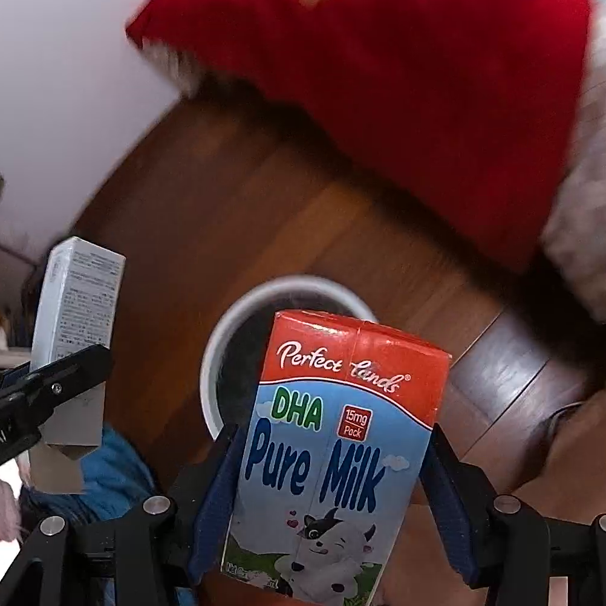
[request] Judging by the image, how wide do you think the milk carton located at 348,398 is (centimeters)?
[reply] Maybe 4.6 cm.
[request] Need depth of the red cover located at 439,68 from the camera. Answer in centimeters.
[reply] The depth is 32.8 cm.
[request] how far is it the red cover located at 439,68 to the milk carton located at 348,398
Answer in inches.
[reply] approx 16.1 in
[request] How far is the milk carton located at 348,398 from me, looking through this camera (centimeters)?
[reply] Approximately 9.5 cm.
